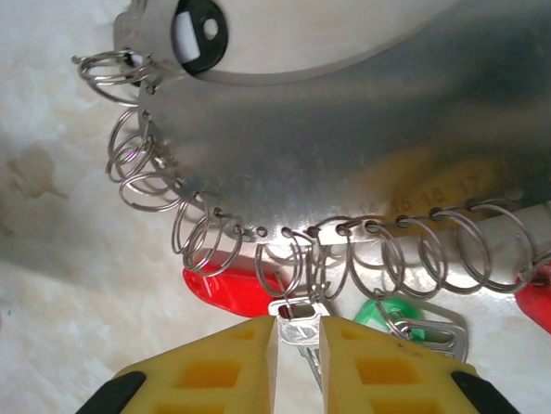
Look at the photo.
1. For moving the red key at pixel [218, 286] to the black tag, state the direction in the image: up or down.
Up
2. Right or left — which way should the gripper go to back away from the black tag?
Right
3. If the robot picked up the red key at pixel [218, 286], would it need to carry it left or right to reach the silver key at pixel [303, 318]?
Right
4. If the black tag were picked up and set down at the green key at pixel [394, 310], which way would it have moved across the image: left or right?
Right
